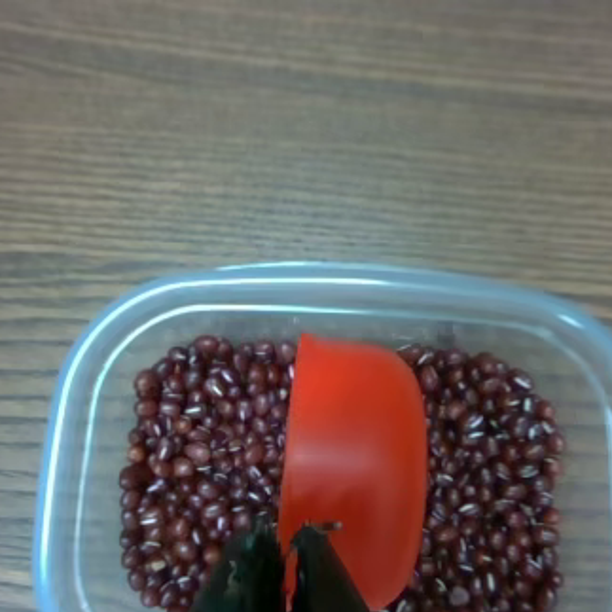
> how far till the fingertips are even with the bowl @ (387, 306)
8.4 centimeters
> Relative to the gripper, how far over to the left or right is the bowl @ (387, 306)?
2.4 centimeters right
